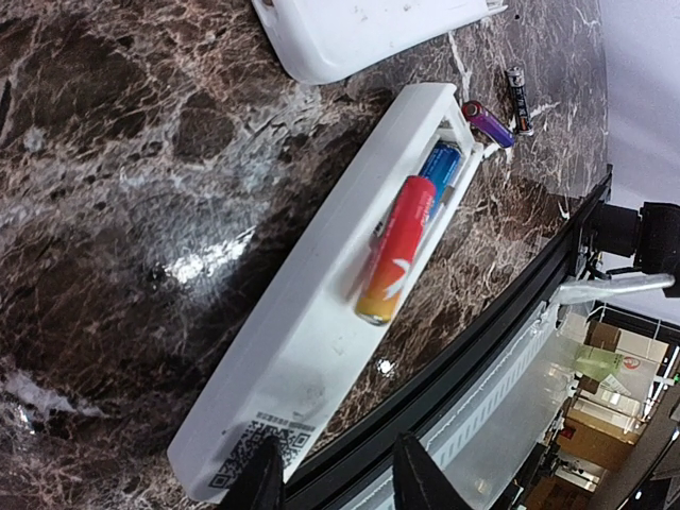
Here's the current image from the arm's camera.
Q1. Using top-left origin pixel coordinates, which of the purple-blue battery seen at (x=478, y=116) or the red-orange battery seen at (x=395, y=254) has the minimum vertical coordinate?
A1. the purple-blue battery

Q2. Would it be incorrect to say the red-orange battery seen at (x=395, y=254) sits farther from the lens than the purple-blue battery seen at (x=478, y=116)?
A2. yes

